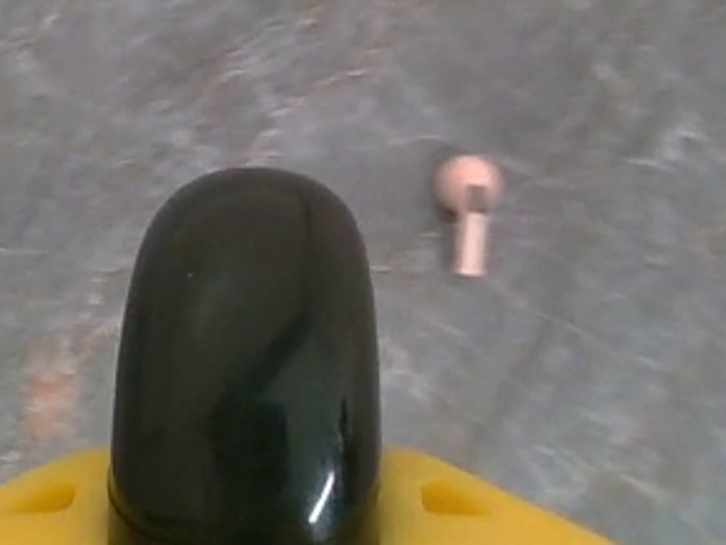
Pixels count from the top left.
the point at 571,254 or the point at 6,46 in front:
point at 6,46
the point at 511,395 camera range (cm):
26.0
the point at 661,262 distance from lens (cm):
29.6
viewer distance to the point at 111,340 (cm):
21.9
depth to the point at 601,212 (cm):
29.3
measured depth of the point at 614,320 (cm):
28.2
